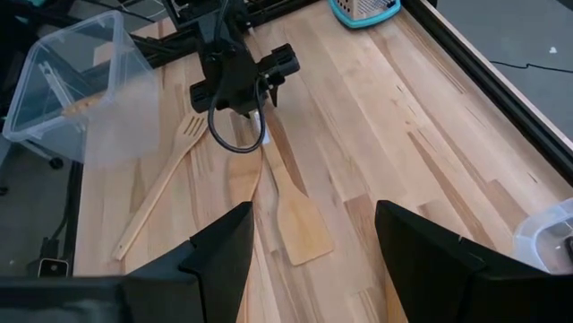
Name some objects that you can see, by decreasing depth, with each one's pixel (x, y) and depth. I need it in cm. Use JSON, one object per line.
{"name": "clear plastic container", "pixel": [84, 92], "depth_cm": 64.5}
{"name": "wooden spatula", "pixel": [243, 170], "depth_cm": 48.9}
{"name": "wooden spatula", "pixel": [305, 235], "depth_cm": 41.4}

